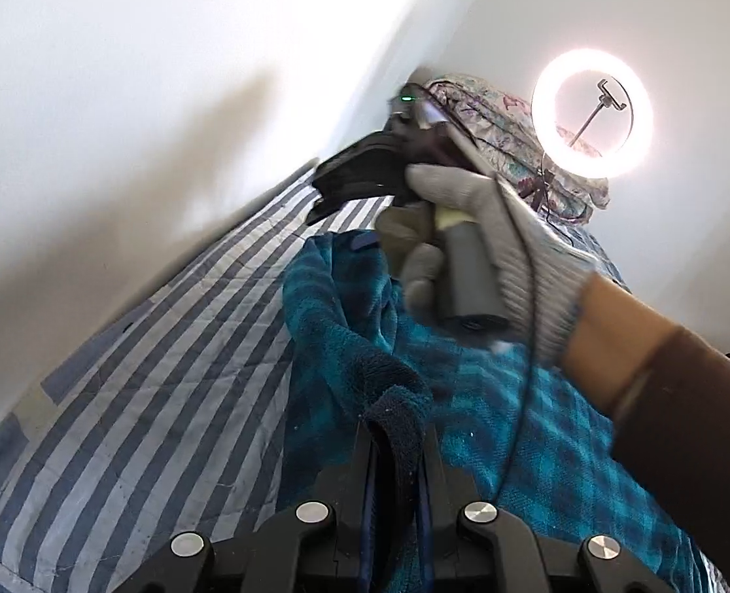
**Question:** depth from camera for the point at 581,33
Report lengths in cm. Digits only.
**Answer:** 123.7

**Question:** Give me the direct distance from the point at 483,285 to the point at 77,533. Report lengths in cm. Digits only.
**Answer:** 27.8

**Question:** Order the point at 595,230 and the point at 497,19 by distance to the camera: which is closest?
**Answer:** point at 497,19

**Question:** depth from camera for the point at 243,139
Report lengths in cm. Digits only.
**Answer:** 38.3

**Question:** Calculate the distance from the point at 243,139 to the point at 194,351. Report lengths in cm. Digits only.
**Answer:** 22.5

**Question:** I want to know how far the point at 483,285 is from the camera. Report lengths in cm. Digits only.
**Answer:** 23.2

**Question:** I want to know how far the point at 77,533 is from the camera. Report lengths in cm. Digits only.
**Answer:** 14.9

**Question:** depth from camera for the point at 194,351
Report lengths in cm. Digits only.
**Answer:** 28.7

